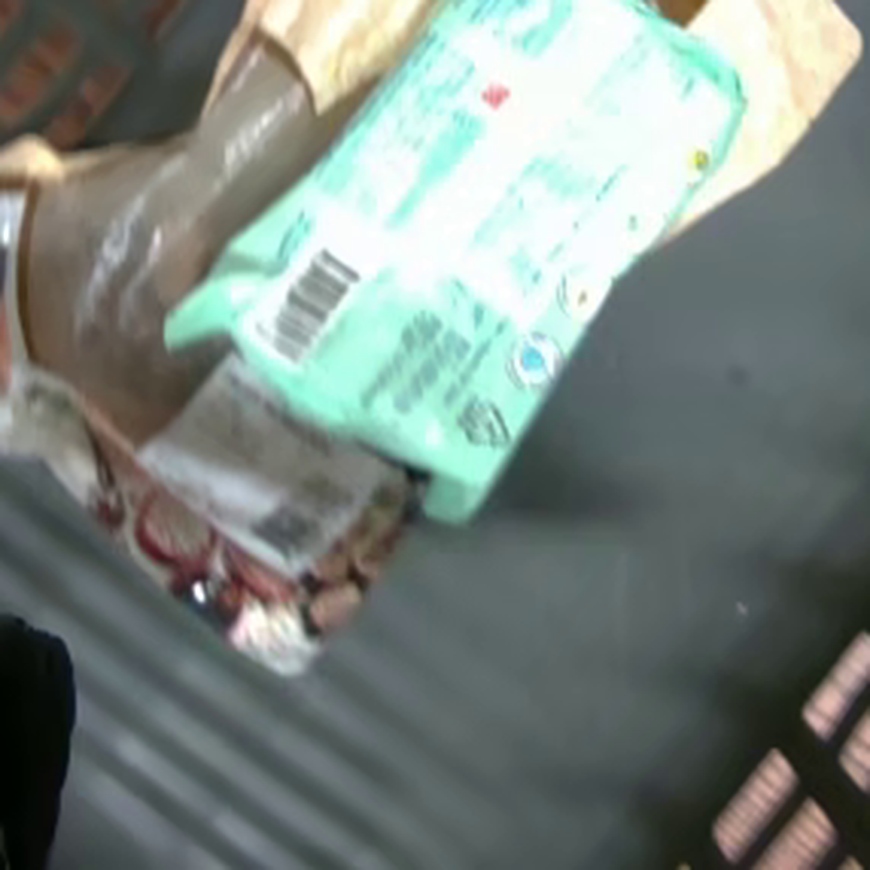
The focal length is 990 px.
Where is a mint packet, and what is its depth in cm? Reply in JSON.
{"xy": [406, 293], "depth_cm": 21.0}
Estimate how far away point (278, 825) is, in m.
0.26
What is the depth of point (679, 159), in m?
0.22
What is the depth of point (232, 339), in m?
0.21
